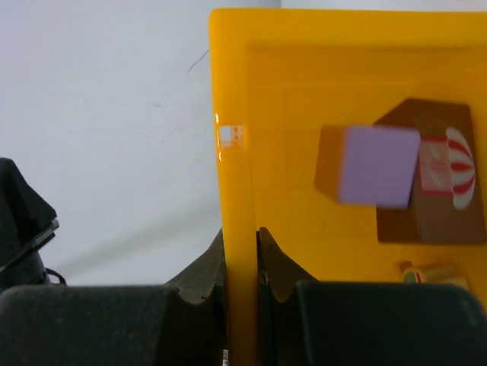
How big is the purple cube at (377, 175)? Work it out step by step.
Physical size ≈ 4.2 cm
Edge pixels: (375, 204), (383, 127)
Size in pixels = sqrt((383 - 375)^2 + (204 - 127)^2) = 77 px
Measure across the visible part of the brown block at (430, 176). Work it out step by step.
Physical size ≈ 7.6 cm
Edge pixels: (429, 100), (431, 242)
Size in pixels = sqrt((431 - 429)^2 + (242 - 100)^2) = 142 px
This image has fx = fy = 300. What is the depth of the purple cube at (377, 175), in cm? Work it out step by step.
Depth = focal length * physical size / size in pixels = 300 * 4.2 / 77 = 16.4 cm
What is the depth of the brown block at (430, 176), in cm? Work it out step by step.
Depth = focal length * physical size / size in pixels = 300 * 7.6 / 142 = 16.1 cm
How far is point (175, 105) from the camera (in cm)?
66.1
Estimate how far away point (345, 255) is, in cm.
19.2
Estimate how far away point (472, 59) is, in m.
0.126
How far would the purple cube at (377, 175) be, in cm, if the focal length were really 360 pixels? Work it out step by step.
Depth = focal length * physical size / size in pixels = 360 * 4.2 / 77 = 19.6 cm
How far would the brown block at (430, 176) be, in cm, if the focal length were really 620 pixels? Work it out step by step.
Depth = focal length * physical size / size in pixels = 620 * 7.6 / 142 = 33.2 cm
